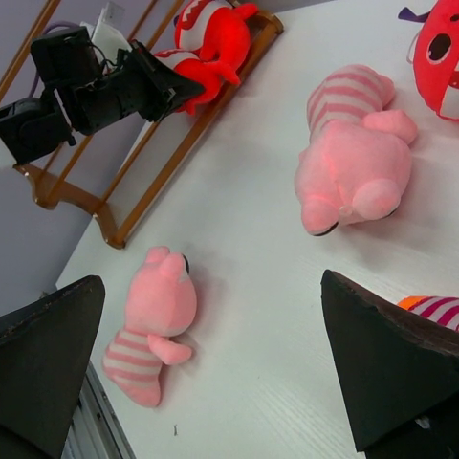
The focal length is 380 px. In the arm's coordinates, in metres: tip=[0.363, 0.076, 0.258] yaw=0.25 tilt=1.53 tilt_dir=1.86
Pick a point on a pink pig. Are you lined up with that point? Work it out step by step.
Pink pig: at (162, 300)
Spot straight below the gripper: (418, 391)
Offset right in the picture: about -0.239 m
Offset up in the picture: about 0.133 m
Picture right, in the arm's axes = (cos(yaw), sin(yaw)) = (cos(0.25), sin(0.25)) = (0.969, 0.247)
Picture up, in the arm's axes = (-sin(yaw), cos(yaw)) = (-0.247, 0.969)
Move = offset right * picture right + offset up * picture up = -0.239 * (0.969, 0.247) + 0.133 * (-0.247, 0.969) = (-0.264, 0.070) m
Goal = tip + move = (0.363, 0.076) + (-0.264, 0.070) = (0.099, 0.146) m
Distance to move = sqrt((-0.264)^2 + 0.070^2) = 0.273 m
Lined up (within 0.02 m)? 0.273 >= 0.02, so no
